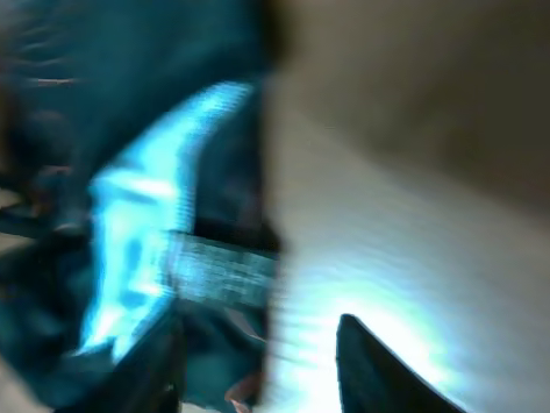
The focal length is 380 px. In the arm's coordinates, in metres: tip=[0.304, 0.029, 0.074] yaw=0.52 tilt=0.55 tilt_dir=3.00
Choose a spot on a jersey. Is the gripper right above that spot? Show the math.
Jersey: at (147, 233)
Where the gripper would land: (340, 267)
Offset right in the picture ~ -0.100 m
Offset up in the picture ~ 0.010 m
Picture right, in the arm's axes = (cos(yaw), sin(yaw)) = (cos(0.52), sin(0.52)) = (0.868, 0.497)
Picture up, in the arm's axes = (-sin(yaw), cos(yaw)) = (-0.497, 0.868)
Move = offset right * picture right + offset up * picture up = -0.100 * (0.868, 0.497) + 0.010 * (-0.497, 0.868) = (-0.092, -0.041) m
Goal = tip + move = (0.304, 0.029) + (-0.092, -0.041) = (0.212, -0.012) m
Distance to move = sqrt((-0.092)**2 + (-0.041)**2) = 0.101 m
Lined up (within 0.02 m)? 0.101 >= 0.02, so no
